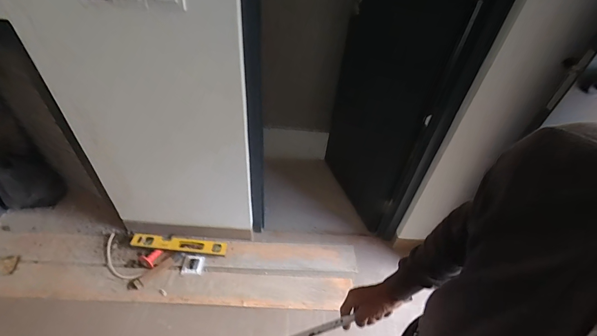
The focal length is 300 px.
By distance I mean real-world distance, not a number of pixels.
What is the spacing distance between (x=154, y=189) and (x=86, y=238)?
1.656 ft

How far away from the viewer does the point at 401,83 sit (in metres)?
1.193

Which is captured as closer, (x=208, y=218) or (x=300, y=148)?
(x=208, y=218)

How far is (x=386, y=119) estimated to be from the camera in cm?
137.1

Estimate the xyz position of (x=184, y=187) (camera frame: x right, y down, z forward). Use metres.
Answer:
(-0.483, 0.081, 1.255)

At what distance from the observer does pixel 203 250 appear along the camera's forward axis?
4.473ft

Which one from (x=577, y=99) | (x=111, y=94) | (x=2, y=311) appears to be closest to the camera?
(x=577, y=99)

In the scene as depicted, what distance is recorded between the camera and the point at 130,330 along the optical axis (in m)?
1.140

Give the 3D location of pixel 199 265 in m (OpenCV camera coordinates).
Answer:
(-0.453, 0.446, 1.350)

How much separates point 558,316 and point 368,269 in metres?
1.280

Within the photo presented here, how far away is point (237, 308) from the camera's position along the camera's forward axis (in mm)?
1252

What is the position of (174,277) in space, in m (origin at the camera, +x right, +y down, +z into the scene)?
(-0.548, 0.483, 1.298)

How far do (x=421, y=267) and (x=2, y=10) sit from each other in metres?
1.158

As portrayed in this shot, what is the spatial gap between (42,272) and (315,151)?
1528 millimetres

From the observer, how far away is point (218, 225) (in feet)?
4.590

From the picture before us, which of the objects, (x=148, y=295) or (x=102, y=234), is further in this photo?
(x=102, y=234)

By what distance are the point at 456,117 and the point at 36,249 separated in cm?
187.1

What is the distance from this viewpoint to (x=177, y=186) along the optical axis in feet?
4.106

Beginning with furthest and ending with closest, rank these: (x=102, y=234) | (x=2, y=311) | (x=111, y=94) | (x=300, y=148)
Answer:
(x=300, y=148) > (x=102, y=234) > (x=2, y=311) > (x=111, y=94)

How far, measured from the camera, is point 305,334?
63.1 centimetres

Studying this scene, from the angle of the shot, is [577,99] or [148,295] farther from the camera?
[148,295]

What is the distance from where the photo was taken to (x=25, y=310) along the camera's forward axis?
115.4cm

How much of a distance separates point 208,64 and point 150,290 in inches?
38.21
